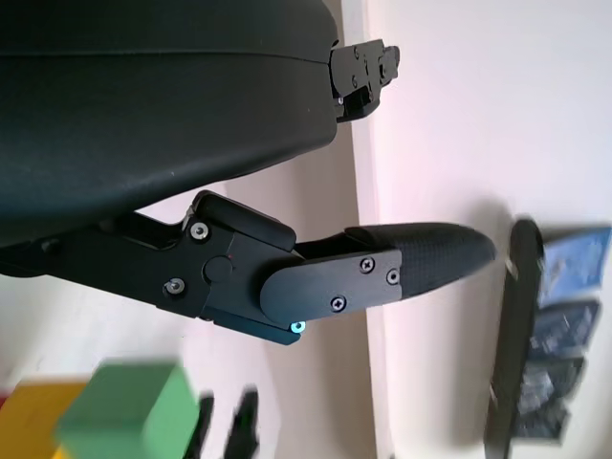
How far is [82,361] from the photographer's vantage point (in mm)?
313

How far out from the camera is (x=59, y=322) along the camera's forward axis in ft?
0.957

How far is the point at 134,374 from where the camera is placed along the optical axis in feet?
0.578

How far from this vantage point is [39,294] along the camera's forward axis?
0.276 metres

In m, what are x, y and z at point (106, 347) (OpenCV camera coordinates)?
(-0.182, 0.111, 0.341)

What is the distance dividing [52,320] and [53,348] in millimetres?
22

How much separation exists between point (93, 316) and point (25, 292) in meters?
0.072

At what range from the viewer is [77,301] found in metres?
0.311

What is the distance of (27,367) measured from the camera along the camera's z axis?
0.873 ft

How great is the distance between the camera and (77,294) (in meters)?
0.311

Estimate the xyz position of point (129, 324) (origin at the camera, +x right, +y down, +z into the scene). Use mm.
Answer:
(-176, 99, 373)

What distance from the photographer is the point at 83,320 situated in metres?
0.315

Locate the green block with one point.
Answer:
(129, 416)
